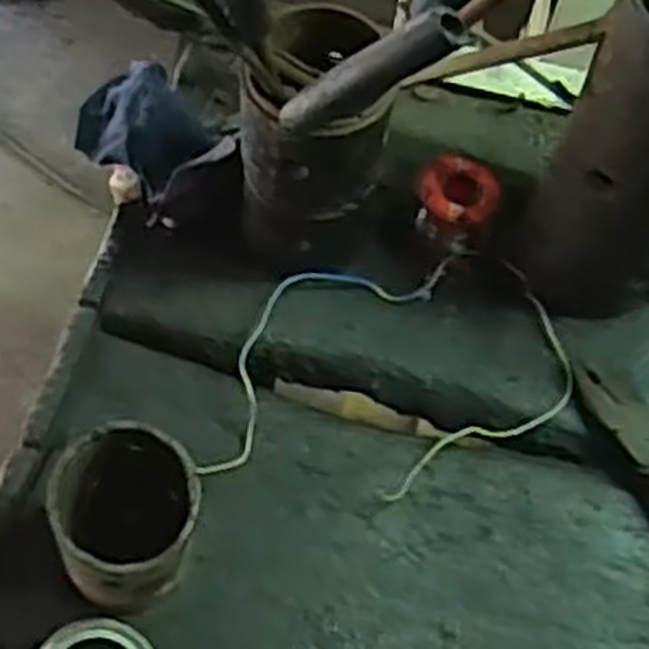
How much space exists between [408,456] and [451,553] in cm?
5.9

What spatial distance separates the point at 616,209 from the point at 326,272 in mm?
185

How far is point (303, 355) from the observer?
2.163 feet

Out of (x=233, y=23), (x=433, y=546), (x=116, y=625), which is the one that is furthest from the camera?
(x=433, y=546)

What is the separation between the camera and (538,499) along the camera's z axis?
621 millimetres

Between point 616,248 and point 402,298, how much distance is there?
0.450 ft

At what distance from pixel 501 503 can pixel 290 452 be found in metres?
0.12

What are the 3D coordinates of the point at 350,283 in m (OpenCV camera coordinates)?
(0.017, -0.026, 0.675)

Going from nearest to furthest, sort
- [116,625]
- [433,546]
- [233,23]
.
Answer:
[233,23] < [116,625] < [433,546]

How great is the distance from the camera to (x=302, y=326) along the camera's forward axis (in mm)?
664

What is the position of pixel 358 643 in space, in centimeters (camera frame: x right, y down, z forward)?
(1.7, 16.5, 57.8)

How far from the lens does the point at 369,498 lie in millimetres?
614

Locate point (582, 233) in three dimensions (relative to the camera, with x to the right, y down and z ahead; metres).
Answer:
(0.149, -0.053, 0.612)

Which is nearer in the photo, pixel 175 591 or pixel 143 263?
pixel 175 591

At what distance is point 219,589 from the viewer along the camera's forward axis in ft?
1.95

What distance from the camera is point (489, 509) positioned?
2.025 ft

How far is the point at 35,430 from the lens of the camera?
0.60 metres

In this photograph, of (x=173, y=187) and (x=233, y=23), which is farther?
(x=173, y=187)

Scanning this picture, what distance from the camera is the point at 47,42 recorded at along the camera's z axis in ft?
6.53

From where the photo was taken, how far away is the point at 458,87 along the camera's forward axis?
743mm

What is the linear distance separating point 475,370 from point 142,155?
24.6cm

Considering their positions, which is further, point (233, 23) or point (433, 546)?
point (433, 546)

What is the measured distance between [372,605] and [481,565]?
0.06m
